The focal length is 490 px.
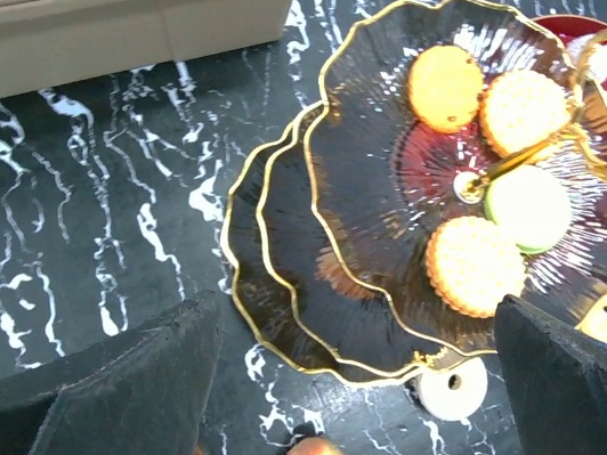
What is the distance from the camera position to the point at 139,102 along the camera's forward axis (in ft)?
1.517

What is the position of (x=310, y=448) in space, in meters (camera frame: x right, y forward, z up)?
(0.007, 0.407, -0.184)

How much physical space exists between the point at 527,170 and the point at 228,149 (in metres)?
0.295

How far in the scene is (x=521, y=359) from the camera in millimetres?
117

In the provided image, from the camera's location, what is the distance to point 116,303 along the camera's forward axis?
43.6 centimetres

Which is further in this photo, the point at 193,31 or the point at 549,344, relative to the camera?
the point at 193,31

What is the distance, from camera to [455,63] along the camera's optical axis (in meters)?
0.234

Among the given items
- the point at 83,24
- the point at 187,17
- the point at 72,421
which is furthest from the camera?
the point at 187,17

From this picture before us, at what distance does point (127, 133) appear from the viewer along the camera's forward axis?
0.457 meters

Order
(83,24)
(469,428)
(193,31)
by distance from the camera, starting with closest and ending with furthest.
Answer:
(83,24)
(193,31)
(469,428)

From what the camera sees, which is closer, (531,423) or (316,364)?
(531,423)

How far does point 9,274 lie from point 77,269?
50 mm

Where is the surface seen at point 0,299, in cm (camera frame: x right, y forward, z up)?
(-24.1, 42.6, -5.8)

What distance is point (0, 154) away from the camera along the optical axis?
0.441m

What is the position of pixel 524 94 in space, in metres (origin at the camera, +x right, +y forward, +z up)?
(0.111, 0.237, 0.067)

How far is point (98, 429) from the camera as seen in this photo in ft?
0.278

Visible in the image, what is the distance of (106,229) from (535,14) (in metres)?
0.503

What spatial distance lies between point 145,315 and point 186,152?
14.8 cm

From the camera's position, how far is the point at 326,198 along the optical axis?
19.9 centimetres

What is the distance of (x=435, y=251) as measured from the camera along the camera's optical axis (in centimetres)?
21.2

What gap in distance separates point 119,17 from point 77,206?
165mm

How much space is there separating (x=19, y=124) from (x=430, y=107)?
1.207 ft

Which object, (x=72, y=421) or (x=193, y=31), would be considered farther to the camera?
(x=193, y=31)
